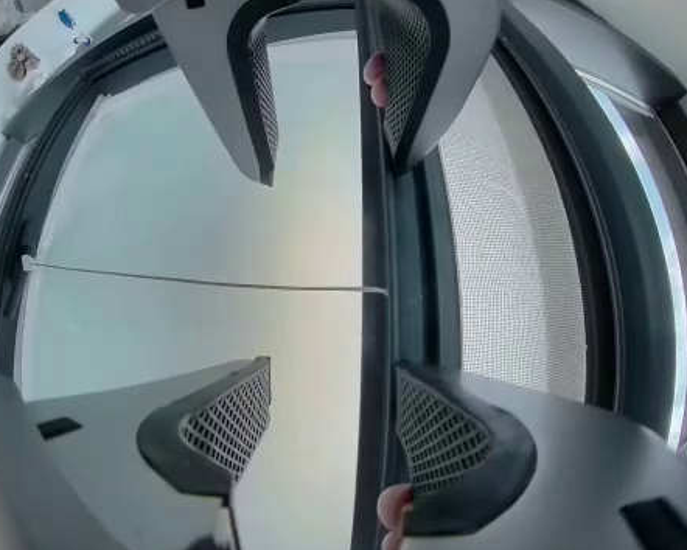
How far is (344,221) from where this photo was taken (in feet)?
0.69

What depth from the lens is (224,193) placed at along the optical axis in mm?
221

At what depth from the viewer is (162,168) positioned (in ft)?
0.77

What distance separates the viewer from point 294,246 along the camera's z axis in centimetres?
20.7

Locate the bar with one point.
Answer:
(373, 236)

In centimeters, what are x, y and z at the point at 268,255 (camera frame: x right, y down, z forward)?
(-6.9, -1.7, 20.6)

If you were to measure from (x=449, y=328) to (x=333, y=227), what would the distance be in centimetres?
13.6

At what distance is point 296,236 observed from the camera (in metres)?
0.21

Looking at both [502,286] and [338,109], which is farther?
[338,109]

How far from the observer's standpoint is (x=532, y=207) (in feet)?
0.64

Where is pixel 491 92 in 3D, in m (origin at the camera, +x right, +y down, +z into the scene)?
(0.193, -0.224, 0.217)

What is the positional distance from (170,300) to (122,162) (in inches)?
10.02

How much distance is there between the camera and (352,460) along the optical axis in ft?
0.56

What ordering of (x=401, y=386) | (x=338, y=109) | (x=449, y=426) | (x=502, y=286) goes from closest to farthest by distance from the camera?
1. (x=449, y=426)
2. (x=401, y=386)
3. (x=502, y=286)
4. (x=338, y=109)

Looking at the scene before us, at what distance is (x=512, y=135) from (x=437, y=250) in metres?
0.22

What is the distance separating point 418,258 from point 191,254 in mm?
213

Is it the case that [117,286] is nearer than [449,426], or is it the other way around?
[449,426]

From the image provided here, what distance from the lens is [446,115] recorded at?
8.0 centimetres
